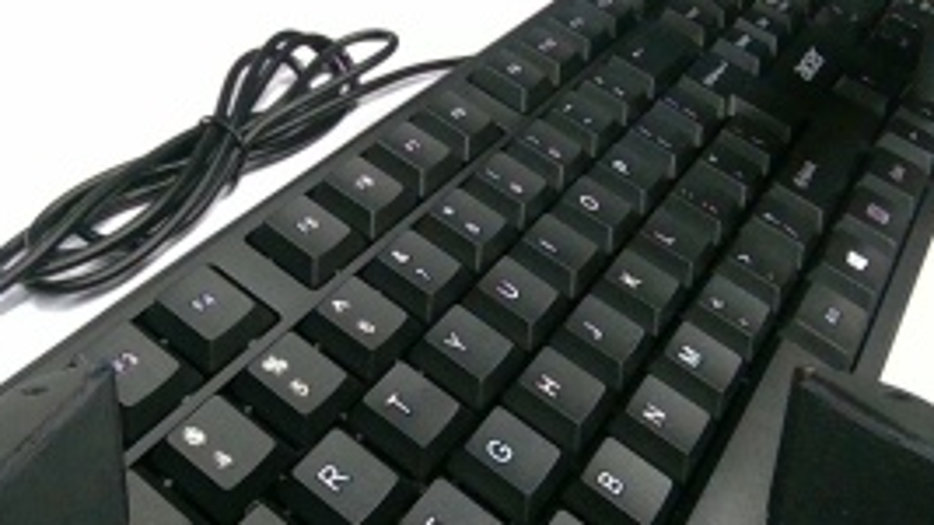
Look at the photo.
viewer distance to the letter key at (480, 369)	14.2 cm.
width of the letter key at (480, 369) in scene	1.7 cm.
